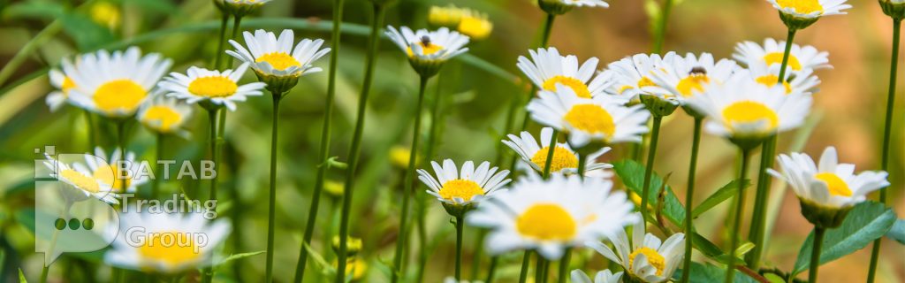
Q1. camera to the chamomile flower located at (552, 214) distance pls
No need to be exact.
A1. roughly 25 centimetres

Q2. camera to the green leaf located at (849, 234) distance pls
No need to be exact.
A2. roughly 31 centimetres

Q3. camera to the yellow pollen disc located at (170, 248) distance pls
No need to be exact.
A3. roughly 26 centimetres

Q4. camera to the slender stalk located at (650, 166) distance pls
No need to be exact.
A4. roughly 30 centimetres

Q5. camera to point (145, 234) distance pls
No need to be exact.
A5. roughly 27 centimetres

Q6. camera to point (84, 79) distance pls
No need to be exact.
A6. roughly 29 centimetres

